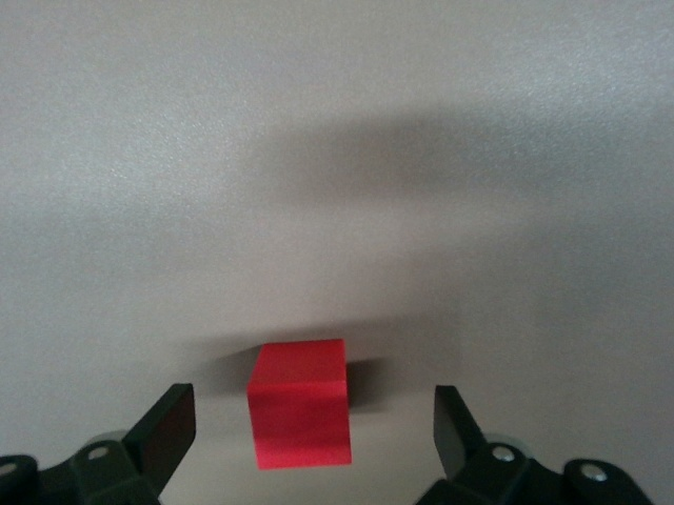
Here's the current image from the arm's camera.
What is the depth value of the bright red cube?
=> 0.14 metres
